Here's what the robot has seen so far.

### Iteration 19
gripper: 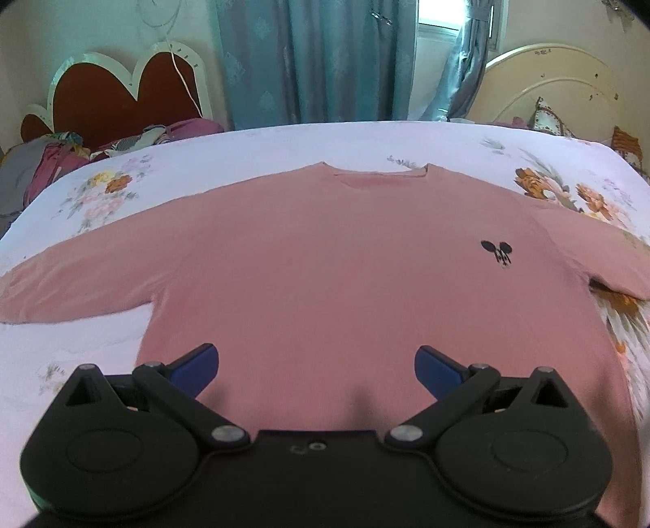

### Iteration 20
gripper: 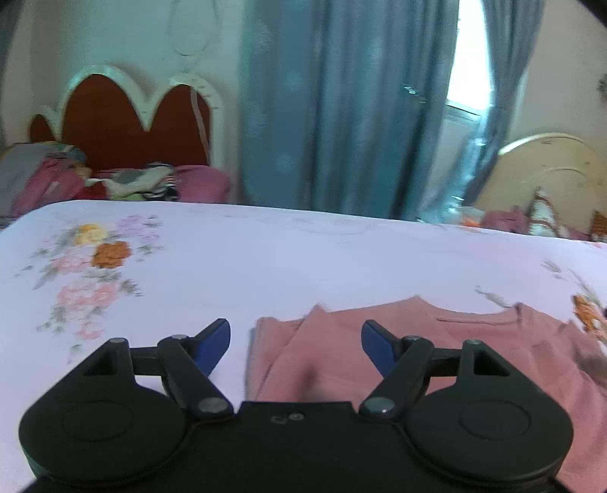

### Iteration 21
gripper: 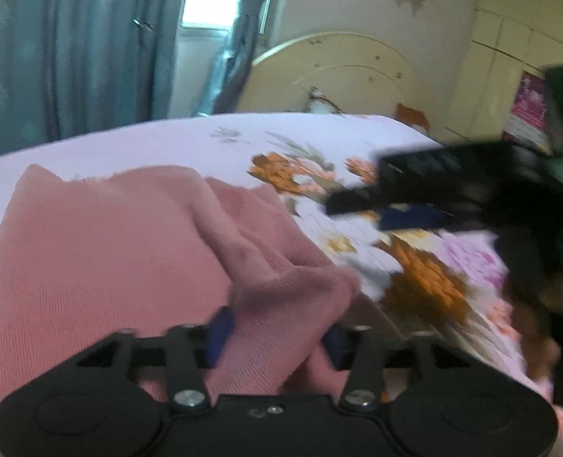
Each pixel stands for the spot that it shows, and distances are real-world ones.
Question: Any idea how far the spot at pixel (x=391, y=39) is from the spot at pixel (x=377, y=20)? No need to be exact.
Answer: ~19 cm.

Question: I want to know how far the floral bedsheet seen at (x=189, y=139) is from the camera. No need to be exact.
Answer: ~42 cm.

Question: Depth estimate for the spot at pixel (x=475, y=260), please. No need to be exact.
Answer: ~31 cm.

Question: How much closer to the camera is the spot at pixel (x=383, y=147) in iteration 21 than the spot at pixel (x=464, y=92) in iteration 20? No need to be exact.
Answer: 43 cm.

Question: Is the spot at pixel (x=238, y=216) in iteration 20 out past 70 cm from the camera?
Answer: No.

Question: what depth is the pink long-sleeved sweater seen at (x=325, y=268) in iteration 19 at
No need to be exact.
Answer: ~31 cm.

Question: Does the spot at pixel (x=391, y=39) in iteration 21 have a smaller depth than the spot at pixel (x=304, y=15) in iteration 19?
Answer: No.

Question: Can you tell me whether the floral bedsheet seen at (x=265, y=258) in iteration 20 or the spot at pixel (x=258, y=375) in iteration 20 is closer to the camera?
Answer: The spot at pixel (x=258, y=375) in iteration 20.

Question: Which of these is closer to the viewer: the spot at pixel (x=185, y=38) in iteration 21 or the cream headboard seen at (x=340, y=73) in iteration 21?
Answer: The spot at pixel (x=185, y=38) in iteration 21.

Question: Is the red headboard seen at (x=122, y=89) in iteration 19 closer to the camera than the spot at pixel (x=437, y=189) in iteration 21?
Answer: No.

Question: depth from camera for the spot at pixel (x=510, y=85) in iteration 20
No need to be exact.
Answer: ~86 cm.

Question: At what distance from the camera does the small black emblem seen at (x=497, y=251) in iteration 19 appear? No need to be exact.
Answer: ~32 cm.

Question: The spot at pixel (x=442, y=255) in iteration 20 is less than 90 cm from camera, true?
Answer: Yes.

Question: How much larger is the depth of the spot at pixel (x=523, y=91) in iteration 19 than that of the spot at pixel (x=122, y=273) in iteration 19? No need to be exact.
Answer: ~81 cm.

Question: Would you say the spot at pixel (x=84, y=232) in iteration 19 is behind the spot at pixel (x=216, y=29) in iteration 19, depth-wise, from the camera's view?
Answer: No.

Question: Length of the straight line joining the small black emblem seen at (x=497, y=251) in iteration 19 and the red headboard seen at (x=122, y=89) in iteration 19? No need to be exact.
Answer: ~171 cm.

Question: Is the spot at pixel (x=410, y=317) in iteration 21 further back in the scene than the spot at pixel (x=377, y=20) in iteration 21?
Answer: No.

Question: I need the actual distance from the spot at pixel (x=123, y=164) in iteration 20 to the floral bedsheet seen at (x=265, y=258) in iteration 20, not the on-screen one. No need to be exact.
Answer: ~131 cm.

